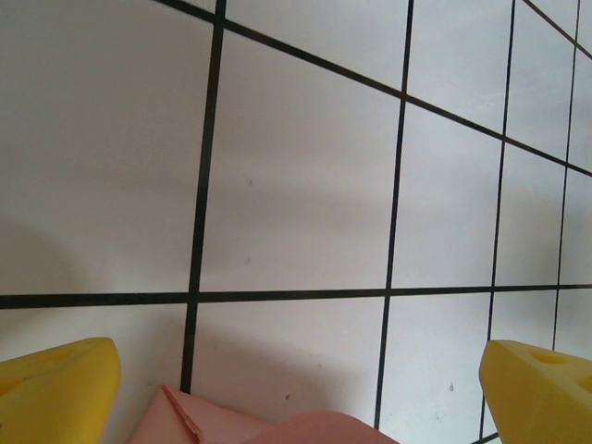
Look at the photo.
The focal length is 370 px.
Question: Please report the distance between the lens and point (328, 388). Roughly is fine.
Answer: 165 mm.

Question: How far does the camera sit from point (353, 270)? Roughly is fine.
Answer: 171 mm.

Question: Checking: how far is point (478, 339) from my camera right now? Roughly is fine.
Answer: 232 mm.

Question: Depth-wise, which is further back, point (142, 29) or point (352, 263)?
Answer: Point (352, 263).

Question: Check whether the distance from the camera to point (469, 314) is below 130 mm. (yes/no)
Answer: No.

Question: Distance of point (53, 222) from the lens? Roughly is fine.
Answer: 106 mm.

